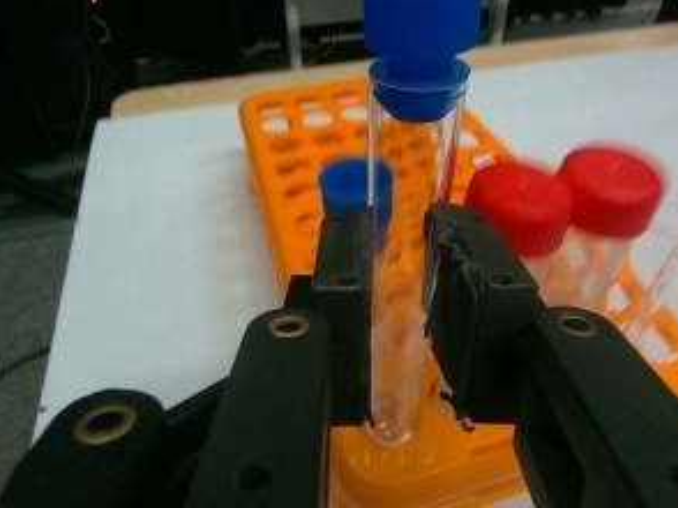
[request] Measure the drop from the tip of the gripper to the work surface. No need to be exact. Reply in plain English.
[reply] The fingertips are 0.10 metres off the work surface.
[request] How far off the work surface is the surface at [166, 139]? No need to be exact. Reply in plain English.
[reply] The surface at [166, 139] is 0.00 metres above the work surface.
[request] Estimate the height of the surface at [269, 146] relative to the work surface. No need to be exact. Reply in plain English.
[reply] Relative to the work surface, the height of the surface at [269, 146] is 0.05 metres.
